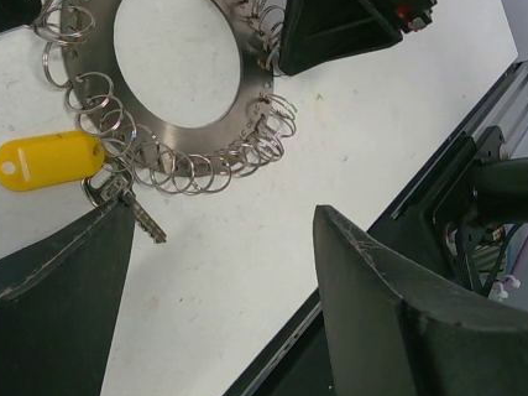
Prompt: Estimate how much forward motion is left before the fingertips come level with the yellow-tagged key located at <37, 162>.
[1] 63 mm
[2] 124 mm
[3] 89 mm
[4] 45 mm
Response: [4]

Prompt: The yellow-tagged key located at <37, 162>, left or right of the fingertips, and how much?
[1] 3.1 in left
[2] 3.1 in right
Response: [1]

